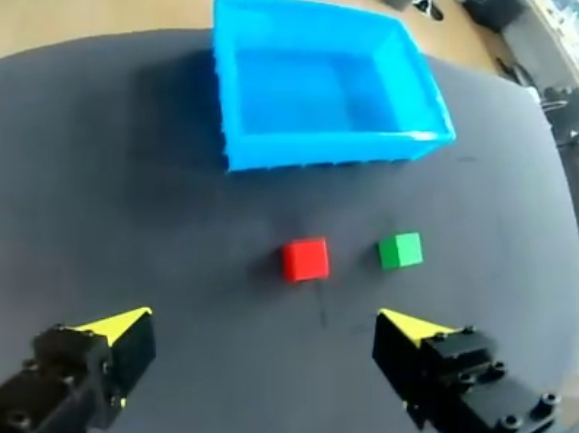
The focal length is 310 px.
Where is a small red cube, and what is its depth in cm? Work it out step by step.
Pixel: (305, 261)
Edges: (303, 241), (308, 278)
Apparent size = √((308 − 303)² + (278 − 241)²) = 37 px
True size ≈ 3.1 cm
Depth = focal length × true size ÷ apparent size = 310 × 3.1 ÷ 37 = 26.0 cm
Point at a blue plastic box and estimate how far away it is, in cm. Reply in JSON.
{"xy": [325, 85], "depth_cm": 32.6}
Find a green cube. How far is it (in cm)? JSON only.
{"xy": [400, 250], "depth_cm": 26.1}
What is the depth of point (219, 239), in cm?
26.0
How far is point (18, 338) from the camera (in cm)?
18.9
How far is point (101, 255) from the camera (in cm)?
23.5
